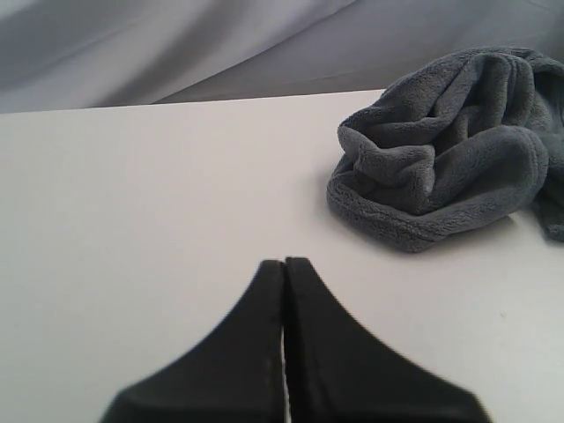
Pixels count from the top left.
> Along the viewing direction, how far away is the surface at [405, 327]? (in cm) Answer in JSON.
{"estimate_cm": 31.8}
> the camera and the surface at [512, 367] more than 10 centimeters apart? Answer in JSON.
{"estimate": true}
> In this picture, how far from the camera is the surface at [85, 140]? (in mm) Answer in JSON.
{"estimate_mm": 603}
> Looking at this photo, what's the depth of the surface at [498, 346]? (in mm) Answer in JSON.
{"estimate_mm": 300}
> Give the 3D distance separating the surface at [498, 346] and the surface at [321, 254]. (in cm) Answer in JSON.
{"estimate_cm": 15.0}
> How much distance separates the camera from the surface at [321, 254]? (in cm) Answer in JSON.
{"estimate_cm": 38.6}
